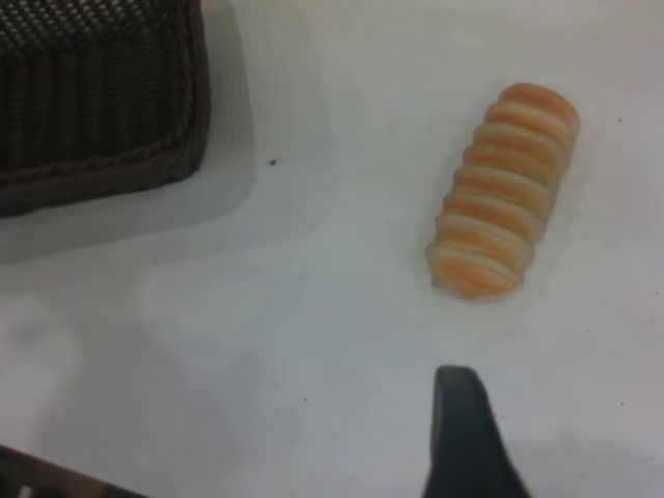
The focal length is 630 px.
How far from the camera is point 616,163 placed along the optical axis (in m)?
0.415

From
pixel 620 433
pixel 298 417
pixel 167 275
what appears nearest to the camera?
pixel 620 433

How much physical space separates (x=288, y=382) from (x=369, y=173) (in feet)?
0.508

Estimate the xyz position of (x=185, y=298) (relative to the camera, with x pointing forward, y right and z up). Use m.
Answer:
(0.445, -0.099, -0.031)

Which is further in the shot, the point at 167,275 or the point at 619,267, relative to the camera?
the point at 167,275

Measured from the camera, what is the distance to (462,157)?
43.7cm

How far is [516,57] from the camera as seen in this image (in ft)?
1.480

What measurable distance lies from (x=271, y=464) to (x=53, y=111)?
1.023 ft

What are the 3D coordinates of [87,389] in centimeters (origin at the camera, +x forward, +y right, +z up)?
(43.9, -16.5, -9.3)

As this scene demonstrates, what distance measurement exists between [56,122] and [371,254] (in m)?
0.263

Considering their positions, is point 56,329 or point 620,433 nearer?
point 620,433

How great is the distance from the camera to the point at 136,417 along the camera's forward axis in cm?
42.7

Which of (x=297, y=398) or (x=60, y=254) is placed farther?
(x=60, y=254)

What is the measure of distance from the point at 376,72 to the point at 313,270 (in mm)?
157

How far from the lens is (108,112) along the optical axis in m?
0.477

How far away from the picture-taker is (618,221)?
40.4 cm

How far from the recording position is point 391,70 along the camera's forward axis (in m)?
0.467

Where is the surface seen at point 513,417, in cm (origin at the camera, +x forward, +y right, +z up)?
(38.2, 11.2, -9.8)

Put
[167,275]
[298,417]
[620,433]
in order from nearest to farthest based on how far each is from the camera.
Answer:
[620,433], [298,417], [167,275]

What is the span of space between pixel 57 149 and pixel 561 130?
35.7 cm

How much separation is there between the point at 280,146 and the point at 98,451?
24.6cm

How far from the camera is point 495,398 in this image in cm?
38.7

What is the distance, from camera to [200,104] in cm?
42.3
